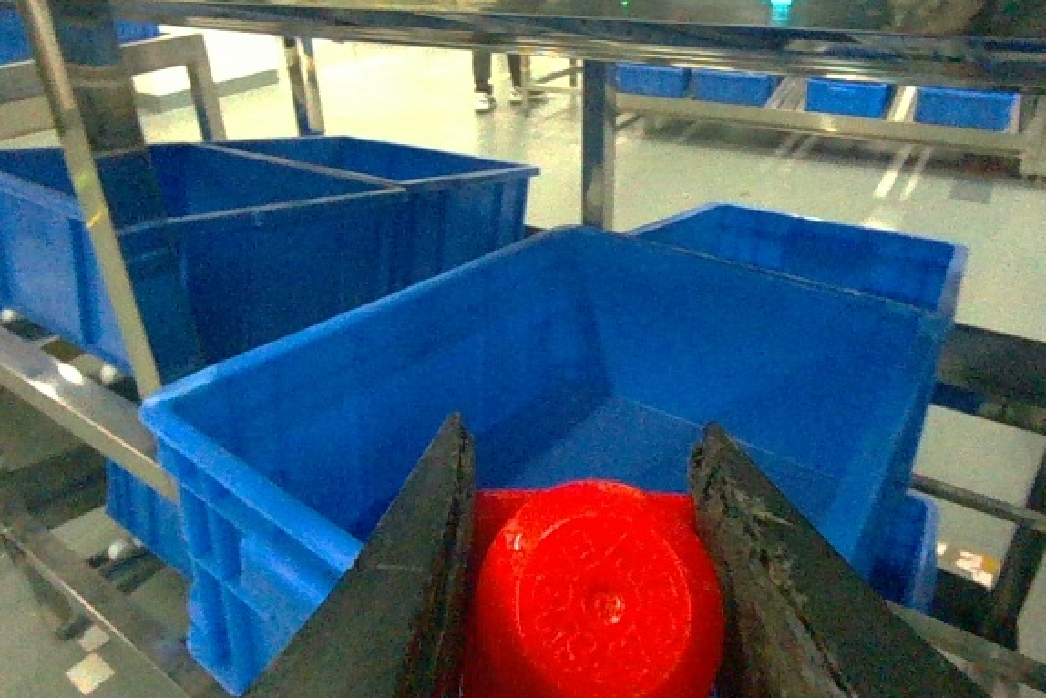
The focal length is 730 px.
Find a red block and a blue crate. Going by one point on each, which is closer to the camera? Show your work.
Red block: pixel (594, 598), depth ≈ 7.4 cm
Blue crate: pixel (522, 372), depth ≈ 67.8 cm
Comparison: 7.4 < 67.8
Closer to the camera: red block
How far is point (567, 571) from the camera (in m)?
0.076
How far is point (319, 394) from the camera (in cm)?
46.8
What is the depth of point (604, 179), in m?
1.121
